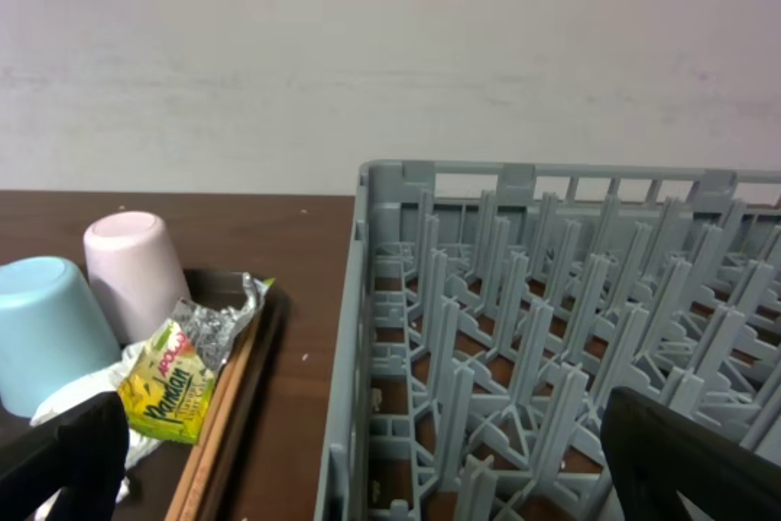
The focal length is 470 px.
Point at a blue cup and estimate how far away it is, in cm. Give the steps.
Position in the image: (48, 339)
Edges: (4, 266), (65, 383)
Span in the image = sqrt((65 - 4)^2 + (383 - 266)^2) = 132 px
Real span ≈ 8.3 cm
Depth = focal length * real span / span in the image = 470 * 8.3 / 132 = 29.6 cm
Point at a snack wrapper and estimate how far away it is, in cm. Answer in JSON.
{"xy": [168, 385], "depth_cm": 29.9}
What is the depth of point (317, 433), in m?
0.294
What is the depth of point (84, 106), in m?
0.563
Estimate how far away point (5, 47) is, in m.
0.532
